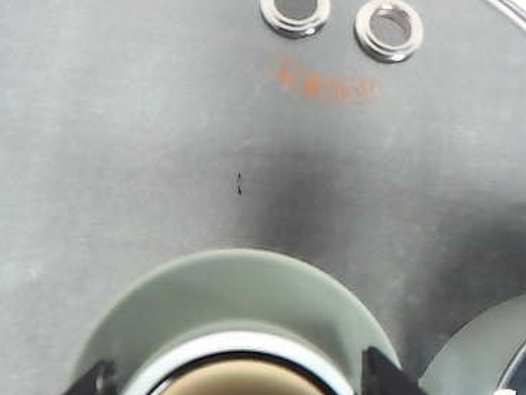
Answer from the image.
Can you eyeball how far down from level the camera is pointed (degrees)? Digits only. 72
